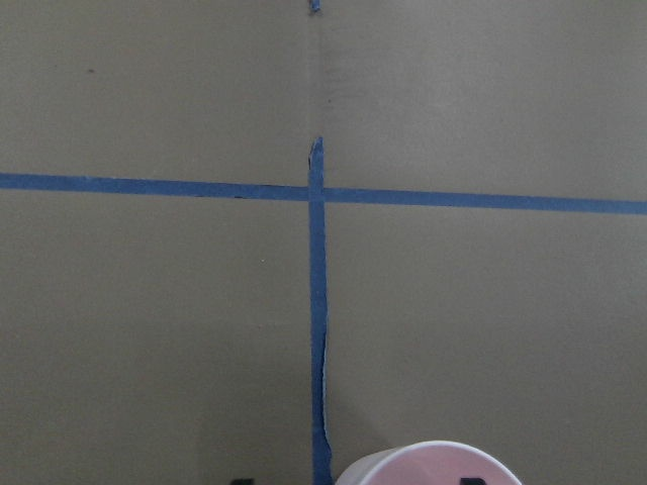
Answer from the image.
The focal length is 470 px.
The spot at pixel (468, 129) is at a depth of thirty-three centimetres.
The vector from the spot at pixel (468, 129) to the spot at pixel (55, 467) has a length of thirty-one centimetres.
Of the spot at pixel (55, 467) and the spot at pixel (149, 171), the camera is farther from the spot at pixel (149, 171).
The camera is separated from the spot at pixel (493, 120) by thirty-three centimetres.
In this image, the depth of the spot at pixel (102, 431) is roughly twenty-three centimetres.
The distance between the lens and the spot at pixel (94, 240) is twenty-six centimetres.
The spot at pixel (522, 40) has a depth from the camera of thirty-six centimetres.
